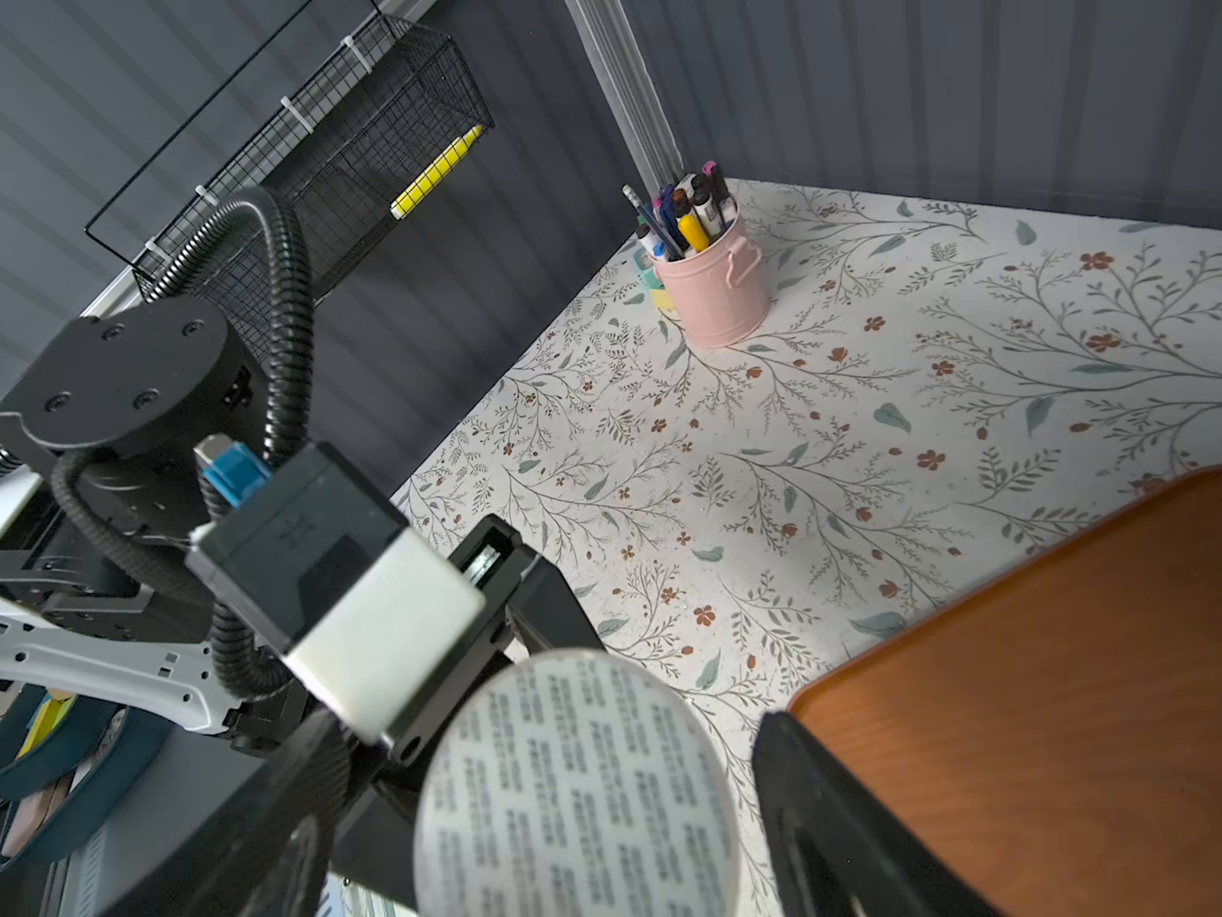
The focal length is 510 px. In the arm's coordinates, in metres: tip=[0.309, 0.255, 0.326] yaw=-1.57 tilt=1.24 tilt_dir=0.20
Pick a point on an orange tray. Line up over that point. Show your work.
Orange tray: at (1081, 730)
Spot straight below the gripper: (827, 879)
Offset right in the image ~ 0.143 m
Offset up in the image ~ 0.054 m
Image right, in the arm's axes = (cos(yaw), sin(yaw)) = (cos(-1.57), sin(-1.57)) = (0.001, -1.000)
Image up, in the arm's axes = (-sin(yaw), cos(yaw)) = (1.000, 0.001)
Move = offset right * image right + offset up * image up = 0.143 * (0.001, -1.000) + 0.054 * (1.000, 0.001) = (0.054, -0.143) m
Goal = tip + move = (0.309, 0.255) + (0.054, -0.143) = (0.363, 0.112) m
Length of the move = sqrt(0.054**2 + (-0.143)**2) = 0.153 m
Lined up already (within 0.02 m)? 0.153 >= 0.02, so no
